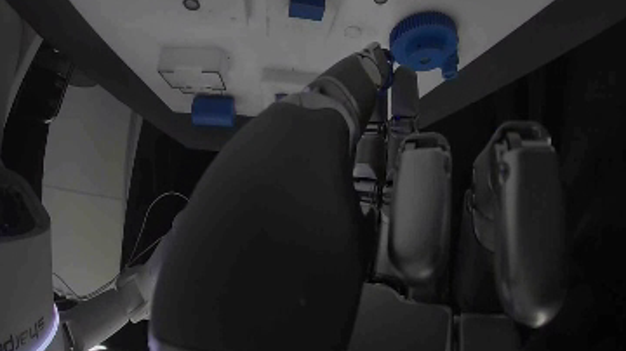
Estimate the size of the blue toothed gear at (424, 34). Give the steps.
True size ≈ 4.5 cm
Edge pixels: (424, 13), (424, 70)
Size in the image = 70 - 13 = 57 px
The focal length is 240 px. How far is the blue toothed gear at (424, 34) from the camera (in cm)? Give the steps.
Depth = focal length × true size / size in the image = 240 × 4.5 / 57 = 18.9 cm
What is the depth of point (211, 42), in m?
0.20
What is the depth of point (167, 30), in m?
0.17
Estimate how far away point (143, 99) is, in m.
0.34
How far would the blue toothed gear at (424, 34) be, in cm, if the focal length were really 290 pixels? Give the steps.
Depth = focal length × true size / size in the image = 290 × 4.5 / 57 = 22.9 cm
